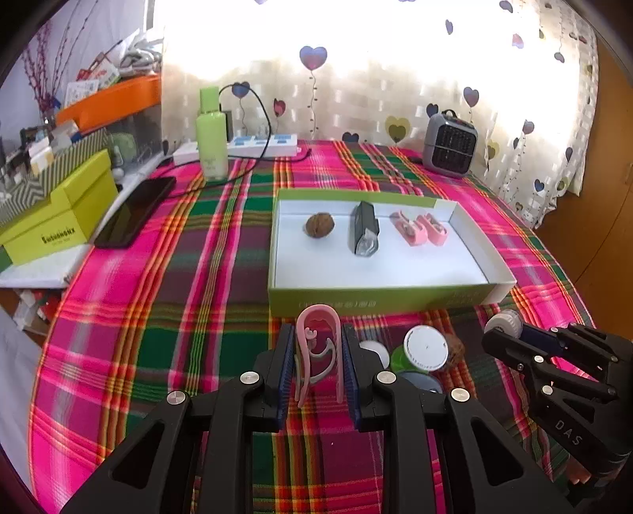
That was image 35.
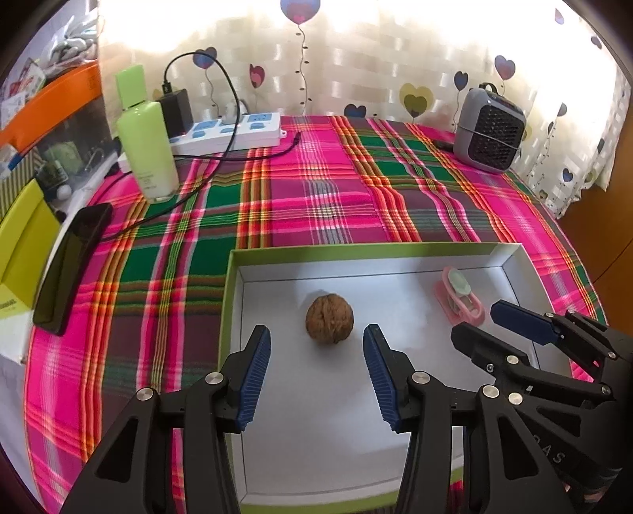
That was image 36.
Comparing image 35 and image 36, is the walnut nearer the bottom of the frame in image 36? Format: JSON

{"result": "yes"}

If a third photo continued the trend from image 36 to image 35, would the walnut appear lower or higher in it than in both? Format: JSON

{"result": "higher"}

